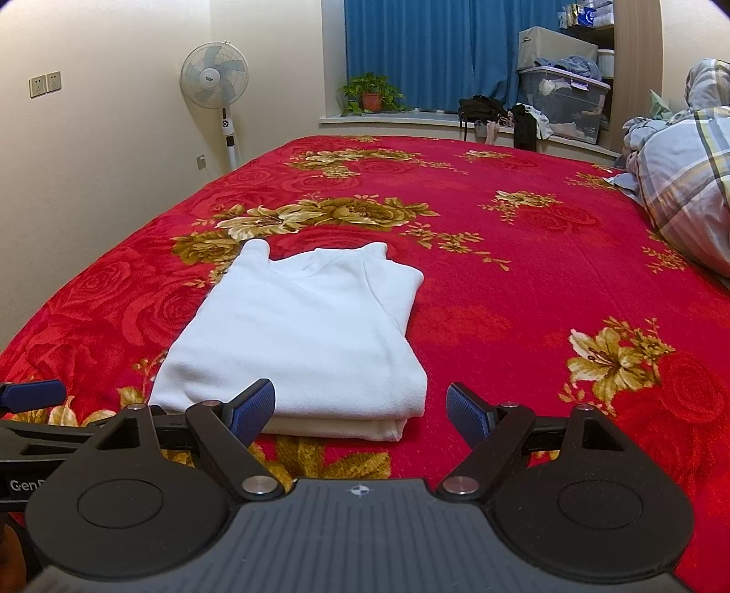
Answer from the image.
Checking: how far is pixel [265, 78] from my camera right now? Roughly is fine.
178 centimeters

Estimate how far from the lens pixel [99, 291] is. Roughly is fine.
46 centimeters

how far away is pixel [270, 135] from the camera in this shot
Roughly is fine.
202 centimeters

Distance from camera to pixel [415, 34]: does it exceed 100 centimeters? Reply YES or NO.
YES

